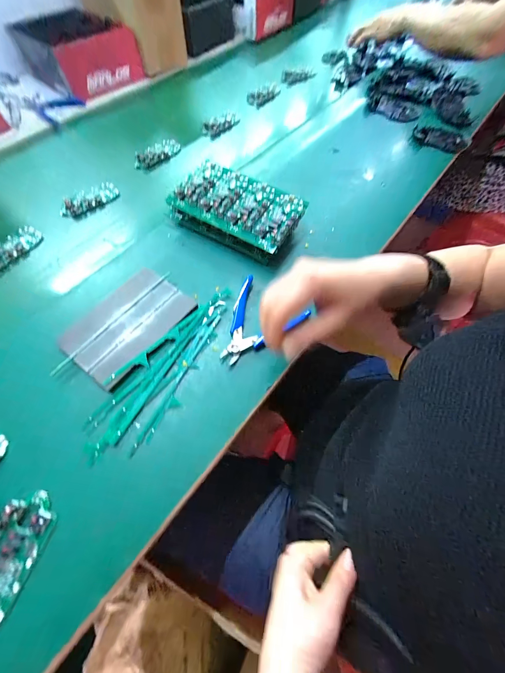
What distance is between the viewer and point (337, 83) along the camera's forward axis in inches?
29.84

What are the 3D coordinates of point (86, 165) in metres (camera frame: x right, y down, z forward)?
(-0.405, -0.417, 0.666)

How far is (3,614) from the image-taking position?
0.229 metres

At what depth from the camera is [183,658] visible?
490mm

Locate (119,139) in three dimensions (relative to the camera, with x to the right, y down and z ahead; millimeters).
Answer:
(-321, -477, 660)

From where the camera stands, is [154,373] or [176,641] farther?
[176,641]

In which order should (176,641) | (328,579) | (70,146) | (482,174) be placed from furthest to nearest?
(482,174) > (70,146) > (176,641) > (328,579)

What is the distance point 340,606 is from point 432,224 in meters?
1.112

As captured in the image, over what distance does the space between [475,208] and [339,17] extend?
1.322 meters

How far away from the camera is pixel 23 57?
59.8cm

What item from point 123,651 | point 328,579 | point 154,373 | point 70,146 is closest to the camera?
point 328,579

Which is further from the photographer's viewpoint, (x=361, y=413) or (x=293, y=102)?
(x=293, y=102)

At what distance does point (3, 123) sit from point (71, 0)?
349mm

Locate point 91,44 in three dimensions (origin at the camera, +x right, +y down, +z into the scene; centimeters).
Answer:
(-39.5, -71.7, 67.0)

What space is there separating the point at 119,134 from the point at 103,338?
59.6 cm

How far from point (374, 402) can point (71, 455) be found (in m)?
0.373

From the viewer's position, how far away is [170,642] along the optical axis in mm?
478

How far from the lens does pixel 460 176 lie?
33.41 inches

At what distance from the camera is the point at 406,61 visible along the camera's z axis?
0.782 meters

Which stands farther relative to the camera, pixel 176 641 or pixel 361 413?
pixel 176 641

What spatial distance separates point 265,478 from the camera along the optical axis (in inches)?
18.62

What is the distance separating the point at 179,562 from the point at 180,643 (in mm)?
231

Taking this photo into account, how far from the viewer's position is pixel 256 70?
102.1cm
